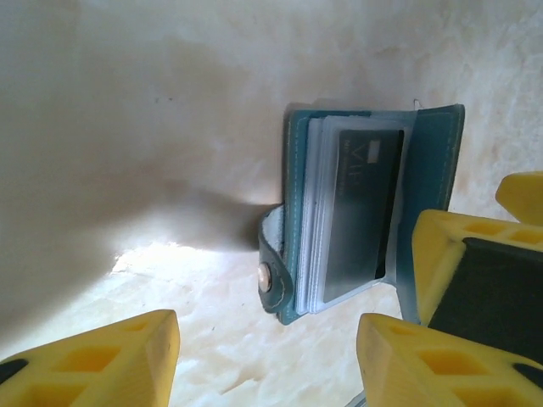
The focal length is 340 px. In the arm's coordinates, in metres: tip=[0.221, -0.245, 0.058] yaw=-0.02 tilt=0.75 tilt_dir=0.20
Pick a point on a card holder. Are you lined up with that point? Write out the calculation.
Card holder: at (428, 170)
Spot straight below the gripper: (187, 269)
Offset right in the image ≈ 0.110 m
Offset up in the image ≈ 0.029 m
Image right, in the arm's axes = (cos(yaw), sin(yaw)) = (cos(-0.02), sin(-0.02)) = (1.000, -0.020)
Image up, in the arm's axes = (-sin(yaw), cos(yaw)) = (0.020, 1.000)
Move = offset right * image right + offset up * image up = 0.110 * (1.000, -0.020) + 0.029 * (0.020, 1.000) = (0.111, 0.027) m
Goal = tip + move = (0.221, -0.245) + (0.111, 0.027) = (0.332, -0.218) m
Distance to move = sqrt(0.111^2 + 0.027^2) = 0.114 m
Lined up (within 0.02 m)? 0.114 >= 0.02, so no
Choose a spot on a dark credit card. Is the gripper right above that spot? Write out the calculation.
Dark credit card: at (361, 211)
Spot straight below the gripper: (187, 269)
Offset right in the image ≈ 0.087 m
Offset up in the image ≈ 0.009 m
Image right, in the arm's axes = (cos(yaw), sin(yaw)) = (cos(-0.02), sin(-0.02)) = (1.000, -0.020)
Image up, in the arm's axes = (-sin(yaw), cos(yaw)) = (0.020, 1.000)
Move = offset right * image right + offset up * image up = 0.087 * (1.000, -0.020) + 0.009 * (0.020, 1.000) = (0.087, 0.007) m
Goal = tip + move = (0.221, -0.245) + (0.087, 0.007) = (0.308, -0.238) m
Distance to move = sqrt(0.087^2 + 0.007^2) = 0.087 m
Lined up (within 0.02 m)? 0.087 >= 0.02, so no
